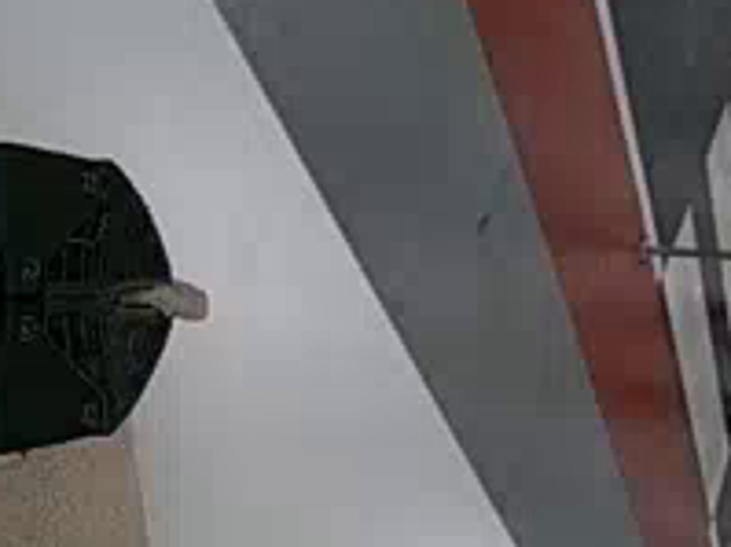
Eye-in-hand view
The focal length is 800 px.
From the viewpoint of this photo, pixel (692, 346) is 437 cm away.
From the lens, pixel (372, 266) is about 190 cm away.
In this image, pixel (703, 398) is behind pixel (607, 280) by roughly 150 cm.
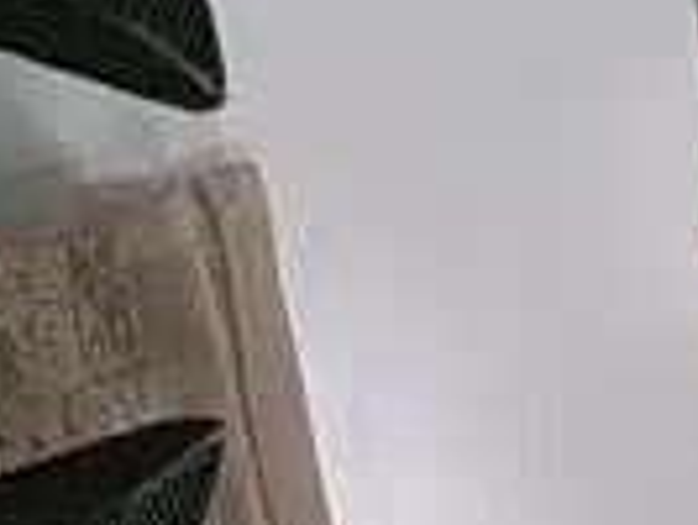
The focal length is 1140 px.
From the viewpoint of this photo, pixel (522, 233) is 31 cm away.
From the lens, pixel (621, 112) is about 34 cm away.
In this image, pixel (432, 217) is behind pixel (254, 28) by roughly 4 cm.
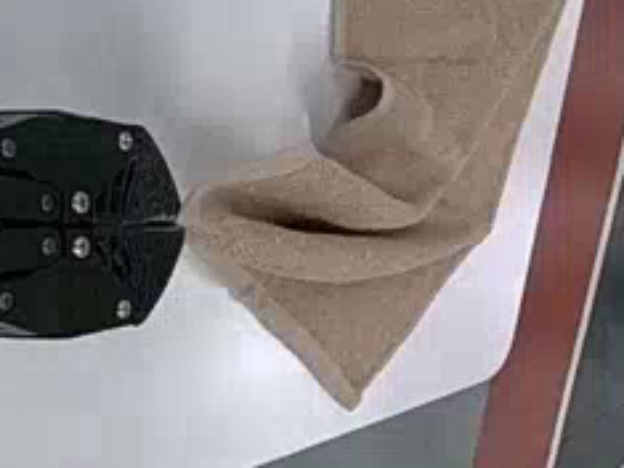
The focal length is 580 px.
From the viewpoint of this photo, the towel at (442, 25) is 41 cm away.
From the lens, pixel (389, 83) is about 37 cm away.
In this image, pixel (455, 400) is behind pixel (240, 291) by roughly 182 cm.
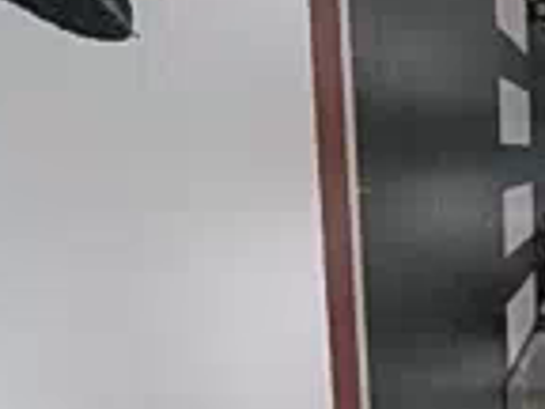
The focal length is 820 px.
From the viewpoint of this photo, pixel (278, 335) is 56 cm away.
From the lens, pixel (512, 407) is about 659 cm away.
In this image, pixel (478, 338) is behind pixel (323, 58) by roughly 255 cm.
